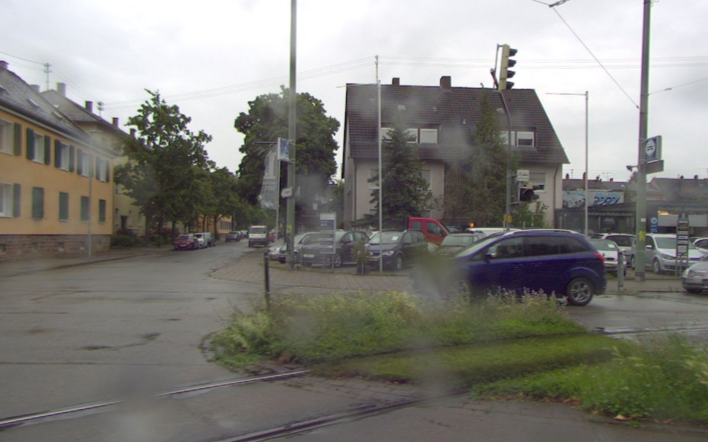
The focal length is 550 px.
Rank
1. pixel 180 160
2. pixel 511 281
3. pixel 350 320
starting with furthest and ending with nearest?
pixel 180 160 > pixel 511 281 > pixel 350 320

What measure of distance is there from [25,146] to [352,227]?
21495 millimetres

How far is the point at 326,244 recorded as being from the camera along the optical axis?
21.4 metres

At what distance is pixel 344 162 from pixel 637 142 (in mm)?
30349

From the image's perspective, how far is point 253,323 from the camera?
6700mm

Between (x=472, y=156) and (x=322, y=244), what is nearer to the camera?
(x=322, y=244)

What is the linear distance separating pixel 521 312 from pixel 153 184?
1671 inches

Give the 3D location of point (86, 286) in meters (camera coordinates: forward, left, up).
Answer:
(13.62, 6.75, -1.58)

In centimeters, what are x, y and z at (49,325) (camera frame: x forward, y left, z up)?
(797, 451, -150)

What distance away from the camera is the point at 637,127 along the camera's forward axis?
20.4 metres

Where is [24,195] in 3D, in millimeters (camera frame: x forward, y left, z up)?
(26011, 15854, 1197)

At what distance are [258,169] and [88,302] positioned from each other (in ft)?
92.9

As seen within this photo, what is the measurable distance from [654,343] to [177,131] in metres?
43.8

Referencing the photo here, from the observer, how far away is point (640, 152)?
20236 mm

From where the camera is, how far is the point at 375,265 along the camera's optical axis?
22371 mm

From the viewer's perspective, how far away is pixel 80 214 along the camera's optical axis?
3288 cm

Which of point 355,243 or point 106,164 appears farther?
point 106,164

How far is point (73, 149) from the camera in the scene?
32.0 metres

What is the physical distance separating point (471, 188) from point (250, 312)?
32.1 meters

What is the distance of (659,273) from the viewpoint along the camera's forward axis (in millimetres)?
20915

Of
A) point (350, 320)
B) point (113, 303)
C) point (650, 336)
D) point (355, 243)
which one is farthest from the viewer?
point (355, 243)

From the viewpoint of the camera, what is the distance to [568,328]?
324 inches

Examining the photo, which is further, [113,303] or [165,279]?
[165,279]
